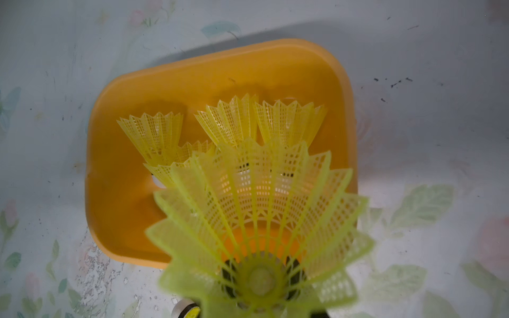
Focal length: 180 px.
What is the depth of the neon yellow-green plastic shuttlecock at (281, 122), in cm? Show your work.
Physical span: about 5.8 cm
Endpoints: (257, 121), (320, 124)
Span in pixels = sqrt((320 - 257)^2 + (124 - 121)^2) = 63 px
Distance from the camera = focal length * physical span / span in pixels = 180 * 5.8 / 63 = 16.6 cm
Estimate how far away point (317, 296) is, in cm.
6.5
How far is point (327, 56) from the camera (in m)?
0.129
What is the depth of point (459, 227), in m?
0.153
